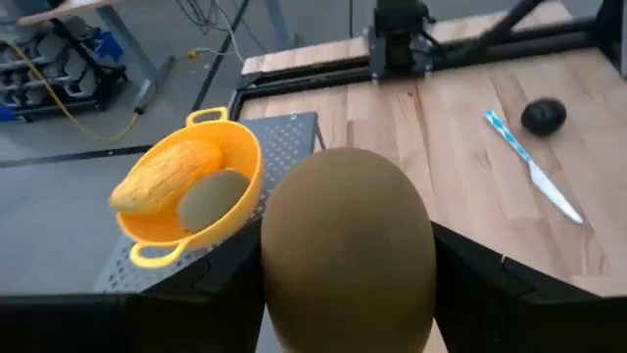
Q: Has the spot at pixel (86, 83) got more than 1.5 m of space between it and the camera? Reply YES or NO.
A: YES
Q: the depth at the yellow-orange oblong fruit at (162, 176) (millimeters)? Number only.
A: 295
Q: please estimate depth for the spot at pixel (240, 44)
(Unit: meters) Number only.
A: 2.708
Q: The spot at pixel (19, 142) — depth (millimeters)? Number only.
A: 2608
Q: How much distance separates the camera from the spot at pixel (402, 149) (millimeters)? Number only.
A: 554
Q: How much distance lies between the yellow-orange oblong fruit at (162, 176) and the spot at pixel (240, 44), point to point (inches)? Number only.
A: 107.1
